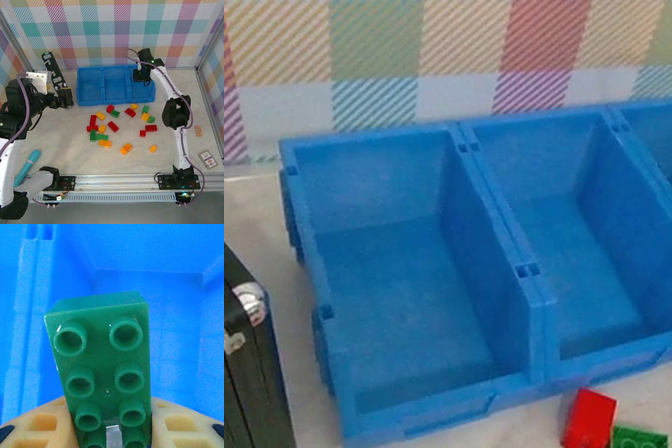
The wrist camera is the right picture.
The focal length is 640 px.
closer: the point at (455, 357) or the blue low-walled plastic bin at (433, 402)	the blue low-walled plastic bin at (433, 402)
true distance the point at (458, 54) to the blue low-walled plastic bin at (433, 402)	36.2cm
the point at (555, 41) vs the point at (382, 278) closest	the point at (382, 278)
the point at (487, 78) range from camera	68.9cm
